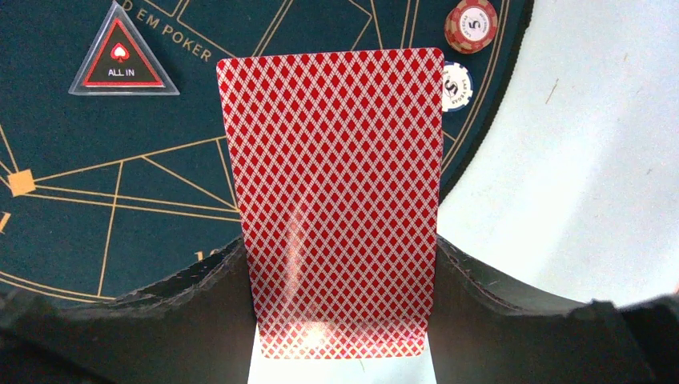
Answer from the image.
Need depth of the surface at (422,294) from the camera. ~0.117 m.
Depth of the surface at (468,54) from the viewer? ~0.296 m.
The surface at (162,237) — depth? ~0.272 m.
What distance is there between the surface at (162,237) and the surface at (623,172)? ~0.434 m.
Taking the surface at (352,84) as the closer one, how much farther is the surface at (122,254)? ~0.174 m.
